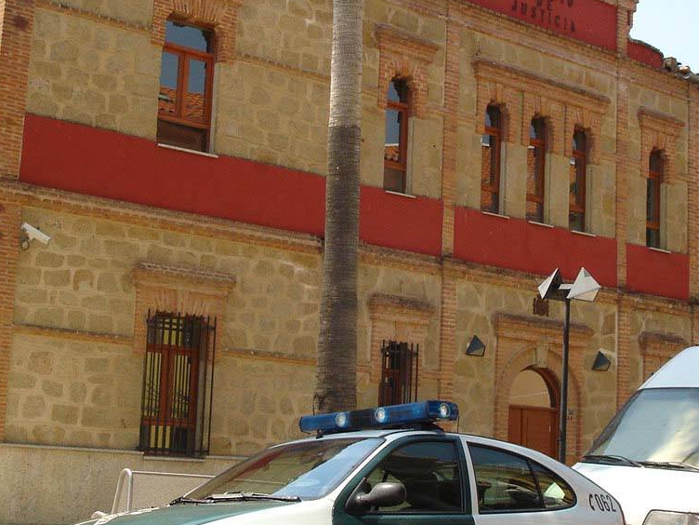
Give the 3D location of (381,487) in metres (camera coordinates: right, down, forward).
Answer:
(0.20, 1.38, 7.93)

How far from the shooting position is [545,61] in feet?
79.2

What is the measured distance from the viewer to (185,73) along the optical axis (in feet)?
64.3

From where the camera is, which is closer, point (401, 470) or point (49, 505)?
point (401, 470)

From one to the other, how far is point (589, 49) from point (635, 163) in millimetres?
2449

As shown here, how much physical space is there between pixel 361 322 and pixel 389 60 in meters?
4.48

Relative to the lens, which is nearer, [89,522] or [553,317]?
[89,522]

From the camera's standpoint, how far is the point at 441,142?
22.3 metres

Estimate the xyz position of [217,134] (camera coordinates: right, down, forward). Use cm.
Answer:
(-199, -192, 1953)

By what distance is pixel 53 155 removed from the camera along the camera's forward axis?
18.0 metres

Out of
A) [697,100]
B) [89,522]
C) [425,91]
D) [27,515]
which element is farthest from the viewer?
[697,100]

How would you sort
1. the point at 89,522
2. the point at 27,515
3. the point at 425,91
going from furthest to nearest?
the point at 425,91 > the point at 27,515 > the point at 89,522

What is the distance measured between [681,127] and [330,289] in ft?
47.6

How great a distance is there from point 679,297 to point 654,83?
171 inches

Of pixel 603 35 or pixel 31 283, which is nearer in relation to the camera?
pixel 31 283

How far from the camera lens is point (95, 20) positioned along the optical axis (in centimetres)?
1853

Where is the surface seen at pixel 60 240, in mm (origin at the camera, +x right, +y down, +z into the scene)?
(-3965, -299, 17894)

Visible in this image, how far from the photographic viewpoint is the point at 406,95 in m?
22.2

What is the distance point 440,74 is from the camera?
73.6 ft

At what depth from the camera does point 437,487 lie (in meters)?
8.56

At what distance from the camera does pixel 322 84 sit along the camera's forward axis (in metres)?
20.9

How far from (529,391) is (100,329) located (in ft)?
28.3

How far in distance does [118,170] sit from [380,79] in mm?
5189
